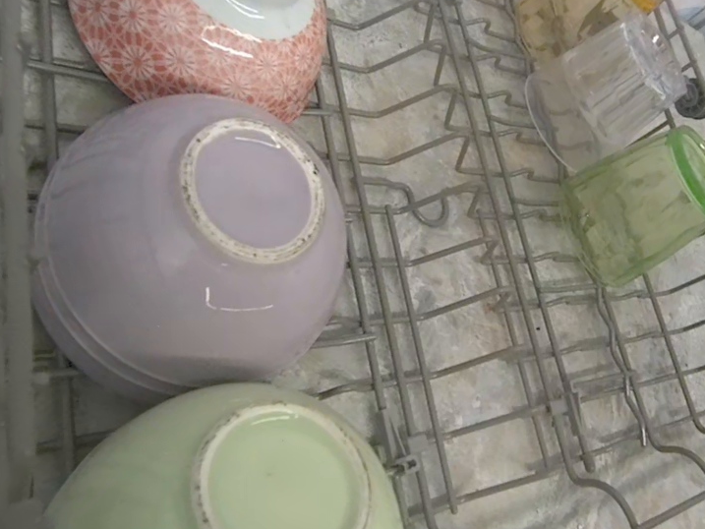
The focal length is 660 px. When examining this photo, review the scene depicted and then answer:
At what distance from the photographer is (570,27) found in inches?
18.22

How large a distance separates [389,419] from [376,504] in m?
0.111

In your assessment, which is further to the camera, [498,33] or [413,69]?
[498,33]

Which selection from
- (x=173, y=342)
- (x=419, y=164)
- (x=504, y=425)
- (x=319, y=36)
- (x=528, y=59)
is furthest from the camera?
(x=528, y=59)

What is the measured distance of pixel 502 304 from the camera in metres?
0.390

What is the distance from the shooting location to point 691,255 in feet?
1.762

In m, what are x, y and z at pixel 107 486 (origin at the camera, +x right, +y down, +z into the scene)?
(-0.061, 0.054, 0.199)

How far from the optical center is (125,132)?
243 mm

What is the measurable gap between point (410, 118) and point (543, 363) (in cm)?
16.2

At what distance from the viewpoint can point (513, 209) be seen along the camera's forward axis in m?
0.421

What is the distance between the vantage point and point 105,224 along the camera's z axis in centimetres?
23.2

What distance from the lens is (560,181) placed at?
459 mm

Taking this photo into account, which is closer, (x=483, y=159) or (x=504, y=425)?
(x=504, y=425)

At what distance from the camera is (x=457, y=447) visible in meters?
0.343

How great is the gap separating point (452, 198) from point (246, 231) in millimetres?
198

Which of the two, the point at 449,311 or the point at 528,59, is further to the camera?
the point at 528,59

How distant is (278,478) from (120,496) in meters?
0.040

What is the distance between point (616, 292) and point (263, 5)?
1.017ft

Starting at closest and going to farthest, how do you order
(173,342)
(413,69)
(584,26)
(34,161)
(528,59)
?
(173,342) < (34,161) < (413,69) < (584,26) < (528,59)

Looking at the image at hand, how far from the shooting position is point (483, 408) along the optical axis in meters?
0.359

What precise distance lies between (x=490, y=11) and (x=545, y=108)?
0.094 metres

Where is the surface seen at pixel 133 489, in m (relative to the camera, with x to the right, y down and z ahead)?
(-0.054, 0.054, 0.195)

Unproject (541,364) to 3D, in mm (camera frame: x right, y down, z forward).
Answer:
(114, 56, 385)
